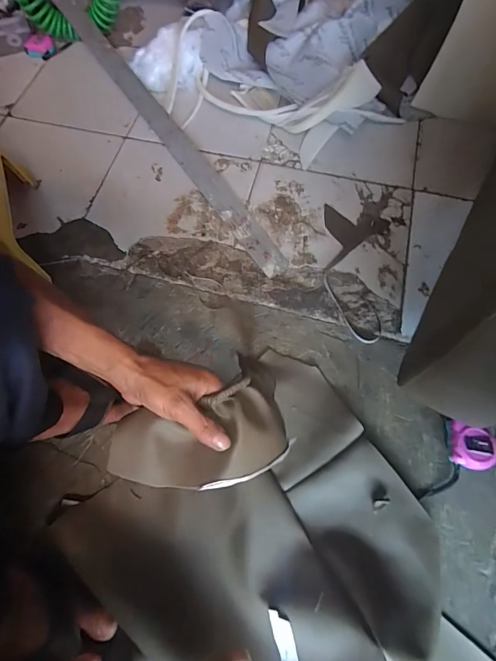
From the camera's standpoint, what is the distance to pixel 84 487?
54.8cm

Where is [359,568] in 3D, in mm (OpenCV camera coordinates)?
(129, 275, 510)

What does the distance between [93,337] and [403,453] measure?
1.498ft

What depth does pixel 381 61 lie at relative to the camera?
781 mm

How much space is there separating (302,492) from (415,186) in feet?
1.89

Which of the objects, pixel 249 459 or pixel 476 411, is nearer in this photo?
pixel 249 459

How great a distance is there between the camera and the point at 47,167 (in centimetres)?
72.8

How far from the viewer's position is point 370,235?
678mm

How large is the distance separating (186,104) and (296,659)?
0.95m

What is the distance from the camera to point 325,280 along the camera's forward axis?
2.166ft

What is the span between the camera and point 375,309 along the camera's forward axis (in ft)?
2.13

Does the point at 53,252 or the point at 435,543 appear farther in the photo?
the point at 53,252

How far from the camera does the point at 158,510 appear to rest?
54.1cm

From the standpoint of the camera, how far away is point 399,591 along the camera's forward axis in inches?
19.58

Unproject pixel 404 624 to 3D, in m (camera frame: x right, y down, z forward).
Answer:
(0.167, 0.312, 0.478)

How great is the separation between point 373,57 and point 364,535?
0.89m

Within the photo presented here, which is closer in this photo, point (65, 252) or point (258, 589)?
point (258, 589)

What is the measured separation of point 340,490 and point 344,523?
38 millimetres

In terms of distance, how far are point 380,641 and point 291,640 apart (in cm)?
9.7

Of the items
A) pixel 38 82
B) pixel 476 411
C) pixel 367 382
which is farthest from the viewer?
pixel 38 82

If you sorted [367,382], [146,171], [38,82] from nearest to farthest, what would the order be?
[367,382], [146,171], [38,82]

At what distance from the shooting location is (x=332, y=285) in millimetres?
661

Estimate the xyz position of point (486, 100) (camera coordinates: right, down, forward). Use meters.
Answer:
(0.499, -0.496, 0.776)
